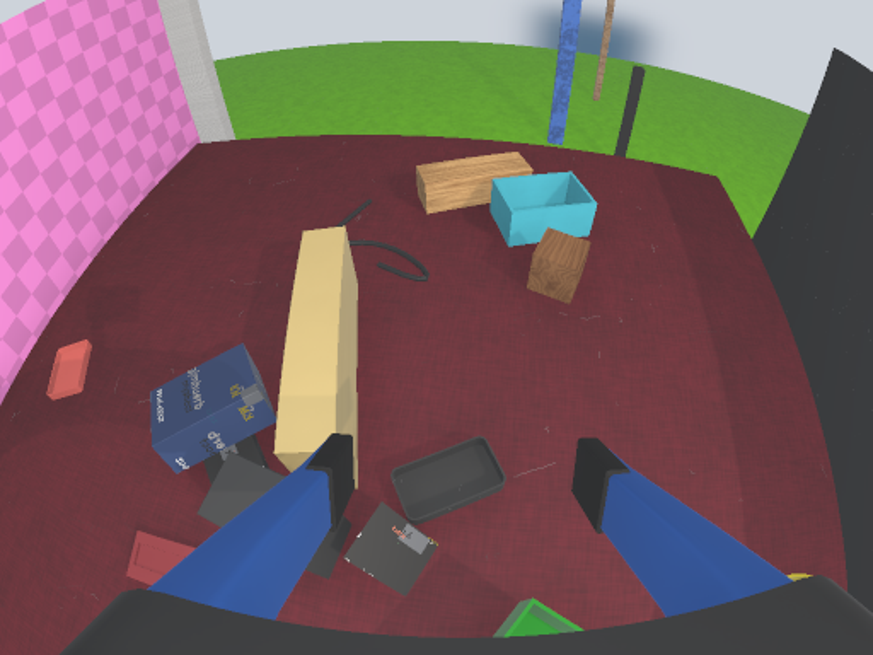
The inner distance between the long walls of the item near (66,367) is 50 millimeters.
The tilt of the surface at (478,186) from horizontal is 90 degrees.
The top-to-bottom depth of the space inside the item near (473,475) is 13 millimeters.
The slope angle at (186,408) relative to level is 16 degrees.
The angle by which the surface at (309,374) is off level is 0 degrees.
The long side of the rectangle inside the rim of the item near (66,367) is 65 millimeters.
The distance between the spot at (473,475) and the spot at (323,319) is 161 millimeters.
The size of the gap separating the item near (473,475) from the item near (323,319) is 26 millimeters.
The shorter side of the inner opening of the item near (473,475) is 40 millimeters.
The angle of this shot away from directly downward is 38 degrees.
